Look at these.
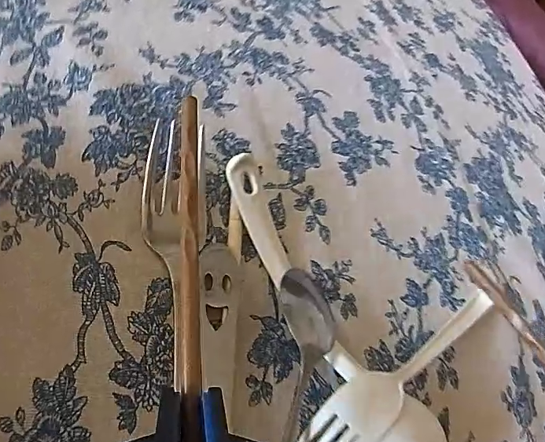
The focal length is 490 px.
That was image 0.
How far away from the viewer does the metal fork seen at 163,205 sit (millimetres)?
197
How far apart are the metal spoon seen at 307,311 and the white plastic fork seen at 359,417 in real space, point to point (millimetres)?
51
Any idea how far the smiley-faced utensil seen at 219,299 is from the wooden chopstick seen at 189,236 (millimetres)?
41
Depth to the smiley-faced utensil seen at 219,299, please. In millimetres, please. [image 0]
183
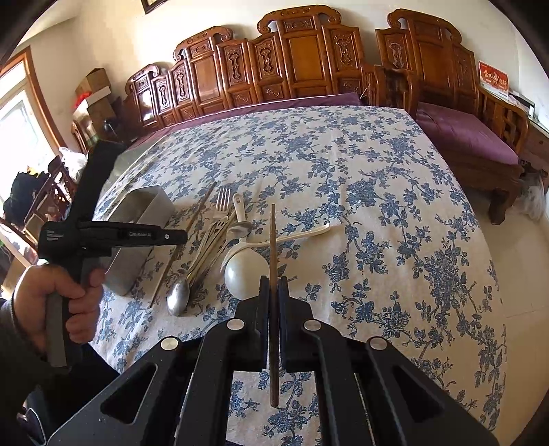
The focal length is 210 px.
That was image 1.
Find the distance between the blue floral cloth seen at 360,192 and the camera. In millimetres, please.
298
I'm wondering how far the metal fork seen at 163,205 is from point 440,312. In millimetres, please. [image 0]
143
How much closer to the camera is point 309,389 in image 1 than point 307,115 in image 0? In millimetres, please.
114
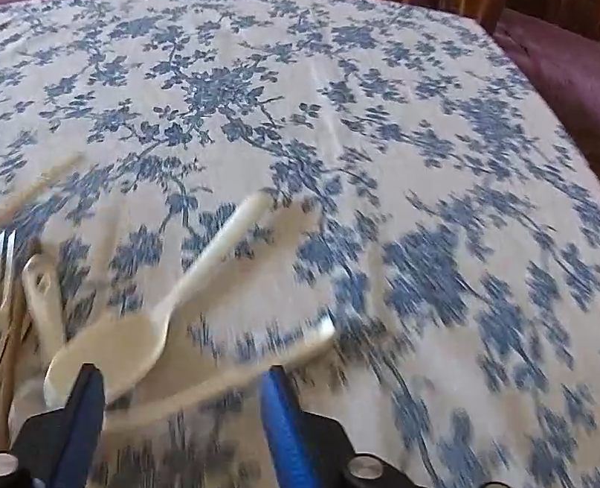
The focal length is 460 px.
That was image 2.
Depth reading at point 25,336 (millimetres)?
181
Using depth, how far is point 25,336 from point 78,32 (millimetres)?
376
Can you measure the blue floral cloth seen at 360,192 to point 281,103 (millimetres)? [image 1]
1030
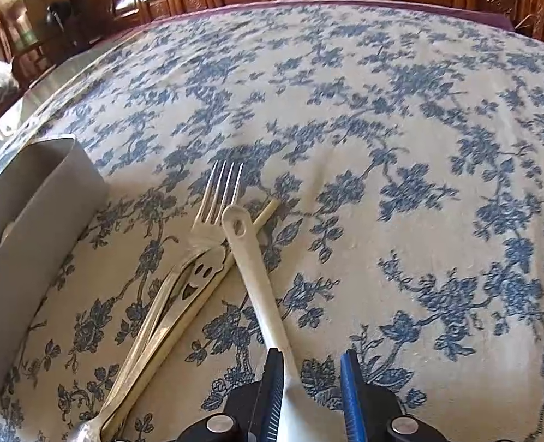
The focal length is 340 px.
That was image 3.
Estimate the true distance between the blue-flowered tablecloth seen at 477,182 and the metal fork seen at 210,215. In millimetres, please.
169
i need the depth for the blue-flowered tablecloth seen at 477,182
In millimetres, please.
184
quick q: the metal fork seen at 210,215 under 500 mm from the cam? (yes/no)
Yes.
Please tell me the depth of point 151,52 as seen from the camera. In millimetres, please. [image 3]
515
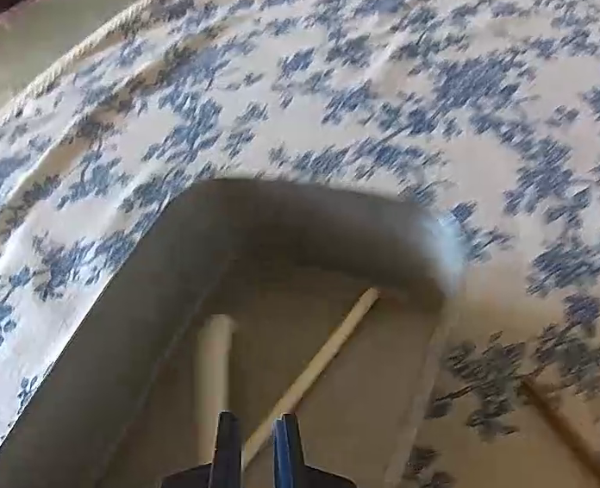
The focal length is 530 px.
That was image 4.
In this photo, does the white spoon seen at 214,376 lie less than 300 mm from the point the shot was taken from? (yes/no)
Yes.
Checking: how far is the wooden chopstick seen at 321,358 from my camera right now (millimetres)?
211
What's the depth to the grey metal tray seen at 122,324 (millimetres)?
198
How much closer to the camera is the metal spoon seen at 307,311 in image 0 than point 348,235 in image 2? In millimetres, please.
52
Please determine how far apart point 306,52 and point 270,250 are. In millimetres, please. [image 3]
279
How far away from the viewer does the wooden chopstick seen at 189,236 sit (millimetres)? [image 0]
151
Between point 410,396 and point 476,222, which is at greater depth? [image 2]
point 476,222
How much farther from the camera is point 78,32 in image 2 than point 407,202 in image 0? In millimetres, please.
155
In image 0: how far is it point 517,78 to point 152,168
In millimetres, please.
415
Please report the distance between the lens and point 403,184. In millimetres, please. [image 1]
290
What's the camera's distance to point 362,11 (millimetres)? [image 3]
463
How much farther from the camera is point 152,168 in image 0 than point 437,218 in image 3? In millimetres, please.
31
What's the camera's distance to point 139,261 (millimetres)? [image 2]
220
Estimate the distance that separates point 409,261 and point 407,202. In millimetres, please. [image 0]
38
